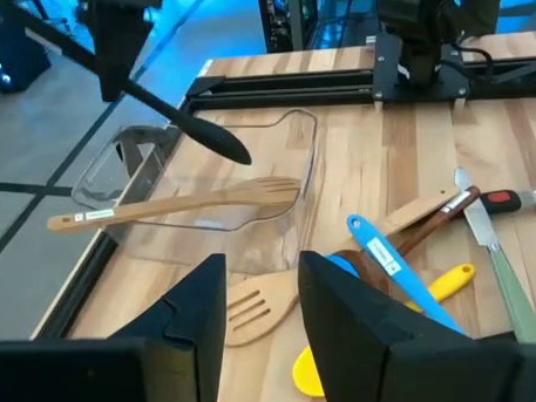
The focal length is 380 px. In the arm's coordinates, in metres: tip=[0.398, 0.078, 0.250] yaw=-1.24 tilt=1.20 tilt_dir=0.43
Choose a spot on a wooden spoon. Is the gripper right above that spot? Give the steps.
Wooden spoon: pixel (176, 206)
Going straight down, the gripper lands: below the picture
Error right in the picture: about -0.115 m
Error up in the picture: about 0.235 m
Picture right, in the arm's axes = (cos(yaw), sin(yaw)) = (cos(-1.24), sin(-1.24)) = (0.325, -0.946)
Picture up, in the arm's axes = (-sin(yaw), cos(yaw)) = (0.946, 0.325)
Move = error right * picture right + error up * picture up = -0.115 * (0.325, -0.946) + 0.235 * (0.946, 0.325) = (0.185, 0.185) m
New position = tip + move = (0.398, 0.078) + (0.185, 0.185) = (0.583, 0.263) m
Length of the move = sqrt(0.185^2 + 0.185^2) = 0.262 m
Lined up (within 0.02 m)? 0.262 >= 0.02, so no
